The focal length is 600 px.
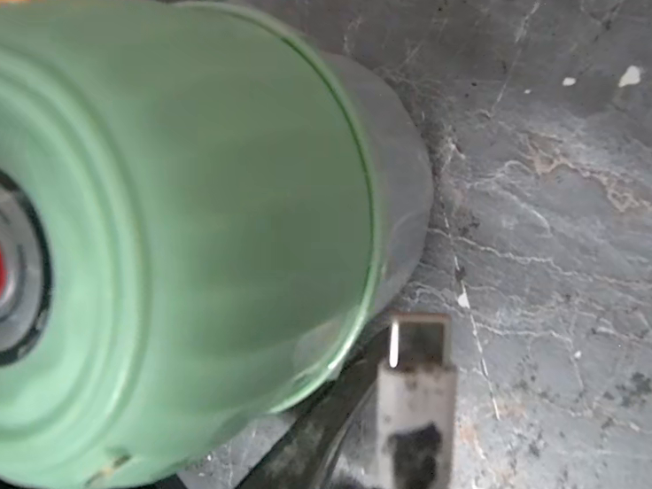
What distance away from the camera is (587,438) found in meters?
0.170

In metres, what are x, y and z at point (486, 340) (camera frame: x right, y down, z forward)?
(0.050, 0.027, 0.180)

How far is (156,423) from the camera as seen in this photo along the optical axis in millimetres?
102

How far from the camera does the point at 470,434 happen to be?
0.187 metres

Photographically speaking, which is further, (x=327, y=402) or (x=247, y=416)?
(x=327, y=402)

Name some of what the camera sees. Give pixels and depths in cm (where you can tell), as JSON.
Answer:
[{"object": "white USB charging plug", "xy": [414, 411]}, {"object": "mint-green dome-shaped cordless meat grinder", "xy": [117, 236], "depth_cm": 9.4}]

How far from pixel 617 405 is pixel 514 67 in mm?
95

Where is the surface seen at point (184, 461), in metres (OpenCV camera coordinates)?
(-0.023, 0.035, 0.114)

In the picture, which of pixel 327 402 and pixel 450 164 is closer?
pixel 327 402

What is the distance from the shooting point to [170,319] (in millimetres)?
96

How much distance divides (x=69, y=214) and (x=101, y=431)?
0.103 feet

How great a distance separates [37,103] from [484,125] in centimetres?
11.5

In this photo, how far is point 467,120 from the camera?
17.1 centimetres

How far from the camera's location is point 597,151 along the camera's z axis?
0.155 m

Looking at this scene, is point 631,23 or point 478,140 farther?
point 478,140

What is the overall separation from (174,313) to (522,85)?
4.50 inches

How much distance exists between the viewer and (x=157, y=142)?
9.5 cm

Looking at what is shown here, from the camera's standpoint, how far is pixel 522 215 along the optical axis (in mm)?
168
